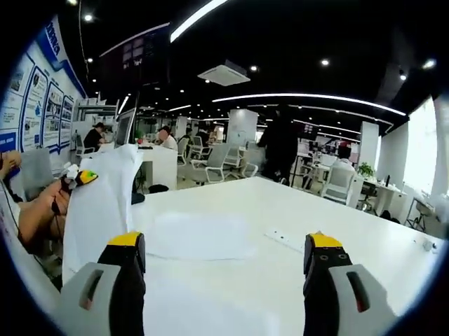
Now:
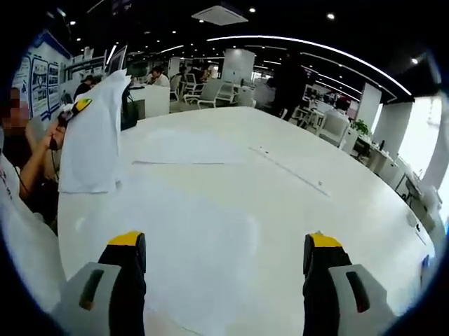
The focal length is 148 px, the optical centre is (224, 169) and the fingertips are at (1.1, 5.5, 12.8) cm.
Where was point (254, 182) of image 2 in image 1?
[267, 274]
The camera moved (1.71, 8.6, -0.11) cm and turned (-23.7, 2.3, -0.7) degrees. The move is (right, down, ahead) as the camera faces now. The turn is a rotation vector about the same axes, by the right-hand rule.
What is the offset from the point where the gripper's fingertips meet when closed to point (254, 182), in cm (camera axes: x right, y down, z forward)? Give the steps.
Same point in image 1: (267, 274)
Lens distortion: too large to triangulate
Estimated depth ~ 33.1 cm
Right of the camera = (x - centre x) * depth / focal length = (254 - 224) * 33.1 / 148 = 6.7 cm
Down from the camera = (y - centre y) * depth / focal length = (182 - 169) * 33.1 / 148 = 2.9 cm
From the fingertips = (right, down, depth) - fingertips = (6.7, 2.9, 33.1) - (1.1, 5.5, 12.8) = (5.6, -2.6, 20.3) cm
Between the fingers? no
